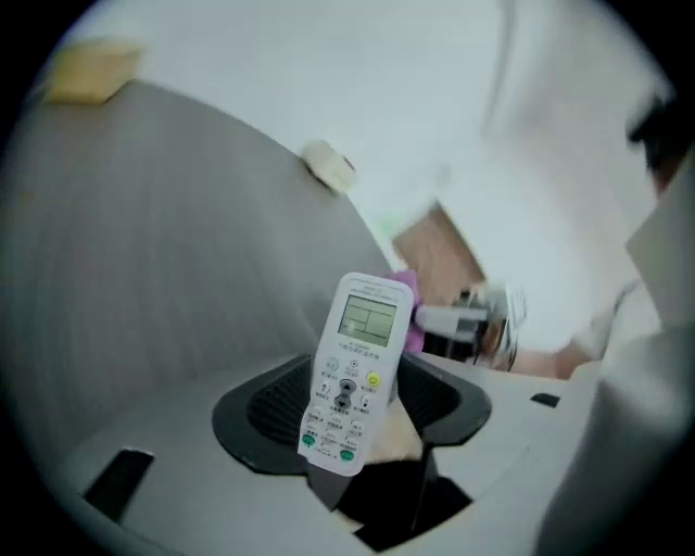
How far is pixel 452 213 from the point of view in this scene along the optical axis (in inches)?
54.05

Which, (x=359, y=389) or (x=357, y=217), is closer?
(x=359, y=389)

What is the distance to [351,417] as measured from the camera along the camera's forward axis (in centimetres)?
7.5

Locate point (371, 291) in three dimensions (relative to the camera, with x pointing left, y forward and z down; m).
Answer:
(-0.012, 0.092, 0.009)

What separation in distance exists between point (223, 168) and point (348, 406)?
1.062ft

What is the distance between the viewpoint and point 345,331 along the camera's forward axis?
0.089 m

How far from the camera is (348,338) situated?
8.8cm

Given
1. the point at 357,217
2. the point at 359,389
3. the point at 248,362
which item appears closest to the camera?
the point at 359,389

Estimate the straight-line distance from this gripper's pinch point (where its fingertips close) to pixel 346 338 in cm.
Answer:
3.0

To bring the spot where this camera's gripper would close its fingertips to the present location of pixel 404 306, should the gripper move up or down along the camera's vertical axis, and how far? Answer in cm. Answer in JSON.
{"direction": "up", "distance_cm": 3.6}

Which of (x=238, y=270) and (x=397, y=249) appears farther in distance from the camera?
(x=397, y=249)

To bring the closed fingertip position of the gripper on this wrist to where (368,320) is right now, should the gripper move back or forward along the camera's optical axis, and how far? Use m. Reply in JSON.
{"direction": "back", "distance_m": 0.021}

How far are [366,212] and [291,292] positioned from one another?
3.874 feet

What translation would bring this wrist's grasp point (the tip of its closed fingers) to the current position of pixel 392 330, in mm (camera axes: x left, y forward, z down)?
(-15, -24, -23)

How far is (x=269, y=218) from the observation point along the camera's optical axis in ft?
0.732

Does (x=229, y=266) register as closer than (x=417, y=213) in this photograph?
Yes

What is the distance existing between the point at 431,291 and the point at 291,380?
1.784 meters

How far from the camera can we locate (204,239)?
12.1cm

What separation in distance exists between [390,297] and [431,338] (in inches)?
5.95

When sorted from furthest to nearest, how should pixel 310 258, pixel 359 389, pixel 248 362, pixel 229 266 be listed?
1. pixel 310 258
2. pixel 229 266
3. pixel 248 362
4. pixel 359 389

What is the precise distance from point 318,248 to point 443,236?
160.1cm

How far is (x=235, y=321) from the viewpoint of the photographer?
0.113 meters

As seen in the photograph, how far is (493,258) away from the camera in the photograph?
129.0 cm

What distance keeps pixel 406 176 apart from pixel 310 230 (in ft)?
3.620

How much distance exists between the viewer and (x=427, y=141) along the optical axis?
2.692 ft

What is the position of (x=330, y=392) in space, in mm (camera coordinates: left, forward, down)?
(11, 80, 66)

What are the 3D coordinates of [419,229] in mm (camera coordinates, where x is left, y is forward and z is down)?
(-715, 1576, -476)
